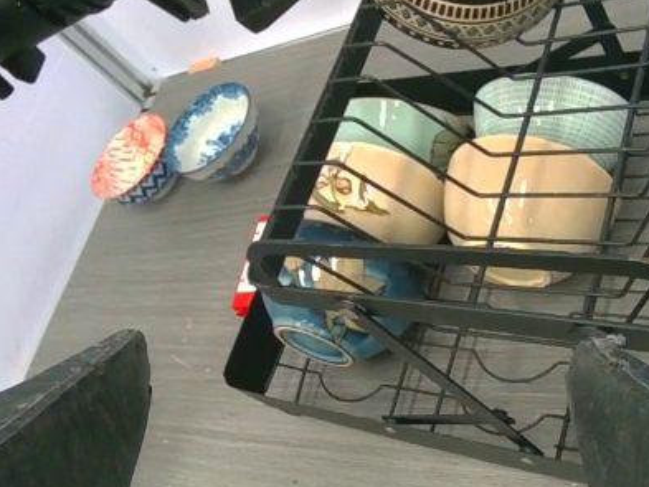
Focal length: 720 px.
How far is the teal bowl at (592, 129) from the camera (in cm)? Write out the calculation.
Physical span ≈ 9.9 cm
Edges: (477, 93), (623, 133)
Span in pixels = √((623 − 477)² + (133 − 93)²) = 151 px
Distance = focal length × physical span ÷ span in pixels = 720 × 9.9 ÷ 151 = 47.2 cm
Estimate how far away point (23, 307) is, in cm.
90.9
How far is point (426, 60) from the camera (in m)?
0.702
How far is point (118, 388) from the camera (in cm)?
13.1
